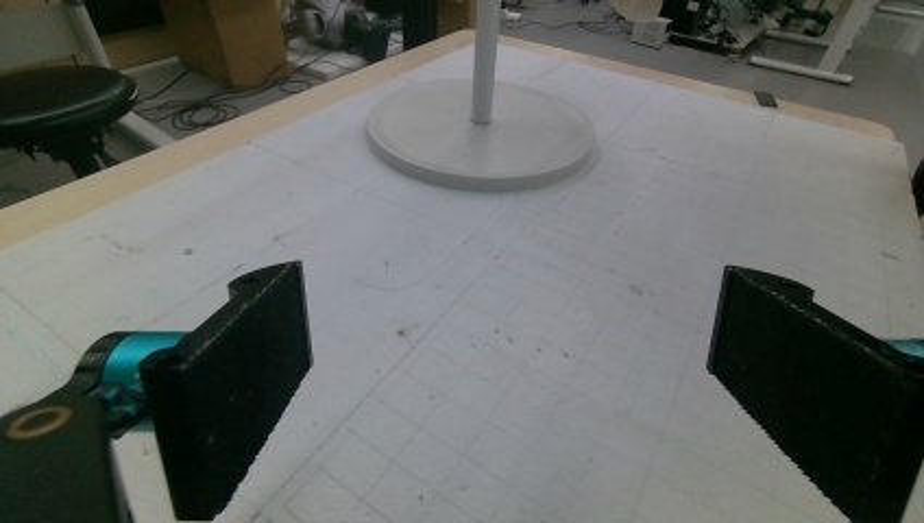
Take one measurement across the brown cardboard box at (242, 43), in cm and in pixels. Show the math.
Actual size: about 48.5 cm
Edge pixels: (175, 43), (282, 43)
Apparent size = 282 - 175 = 107 px
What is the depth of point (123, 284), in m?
0.277
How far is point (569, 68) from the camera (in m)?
0.607
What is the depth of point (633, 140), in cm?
45.7
